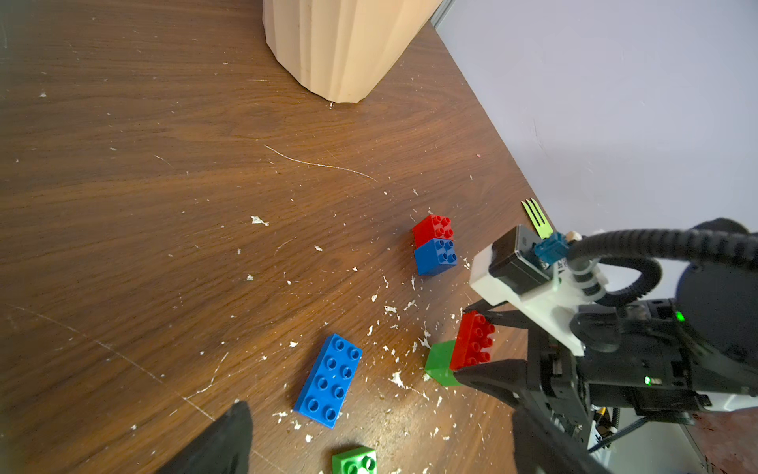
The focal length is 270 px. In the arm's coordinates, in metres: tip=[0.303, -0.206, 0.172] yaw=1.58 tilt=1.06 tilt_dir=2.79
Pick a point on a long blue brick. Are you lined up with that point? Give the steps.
Long blue brick: pixel (333, 372)
Where the gripper would land, going straight down: (277, 403)
Offset right in the image ≈ 0.038 m
Offset up in the image ≈ 0.021 m
Image right, in the arm's axes = (cos(yaw), sin(yaw)) = (cos(1.58), sin(1.58)) = (-0.009, 1.000)
Image up, in the arm's axes = (-sin(yaw), cos(yaw)) = (-1.000, -0.009)
Move = offset right · image right + offset up · image up = 0.038 · (-0.009, 1.000) + 0.021 · (-1.000, -0.009) = (-0.021, 0.038) m
New position = tip + move = (0.303, -0.206) + (-0.021, 0.038) = (0.282, -0.168) m
Length of the move = √((-0.021)² + 0.038²) = 0.043 m
Lined up (within 0.02 m)? 0.043 ≥ 0.02, so no
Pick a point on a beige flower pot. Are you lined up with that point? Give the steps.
Beige flower pot: pixel (338, 43)
Where the gripper would land, going straight down: (277, 403)
Offset right in the image ≈ -0.013 m (as if seen from straight overhead; perspective puts the point's pixel right of the landing spot)
Offset up in the image ≈ 0.316 m
Image right, in the arm's axes = (cos(yaw), sin(yaw)) = (cos(1.58), sin(1.58)) = (-0.009, 1.000)
Image up, in the arm's axes = (-sin(yaw), cos(yaw)) = (-1.000, -0.009)
Move = offset right · image right + offset up · image up = -0.013 · (-0.009, 1.000) + 0.316 · (-1.000, -0.009) = (-0.316, -0.016) m
New position = tip + move = (0.303, -0.206) + (-0.316, -0.016) = (-0.013, -0.222) m
Length of the move = √((-0.316)² + (-0.016)²) = 0.316 m
Lined up (within 0.02 m)? 0.316 ≥ 0.02, so no
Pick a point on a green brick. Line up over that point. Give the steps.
Green brick: pixel (440, 354)
Where the gripper would land, going straight down: (277, 403)
Offset right in the image ≈ 0.160 m
Offset up in the image ≈ 0.044 m
Image right, in the arm's axes = (cos(yaw), sin(yaw)) = (cos(1.58), sin(1.58)) = (-0.009, 1.000)
Image up, in the arm's axes = (-sin(yaw), cos(yaw)) = (-1.000, -0.009)
Move = offset right · image right + offset up · image up = 0.160 · (-0.009, 1.000) + 0.044 · (-1.000, -0.009) = (-0.045, 0.160) m
New position = tip + move = (0.303, -0.206) + (-0.045, 0.160) = (0.258, -0.046) m
Length of the move = √((-0.045)² + 0.160²) = 0.166 m
Lined up before the move (within 0.02 m)? 0.166 ≥ 0.02, so no
